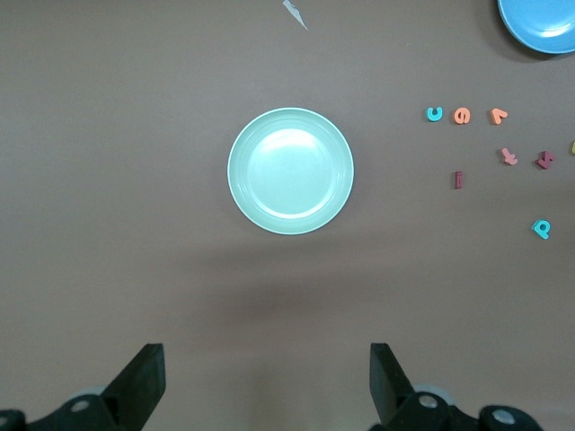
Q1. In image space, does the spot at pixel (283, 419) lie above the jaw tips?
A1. no

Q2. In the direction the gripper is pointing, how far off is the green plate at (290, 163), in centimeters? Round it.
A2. 41

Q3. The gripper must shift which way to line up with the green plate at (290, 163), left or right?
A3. right

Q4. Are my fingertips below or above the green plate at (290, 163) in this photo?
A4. below

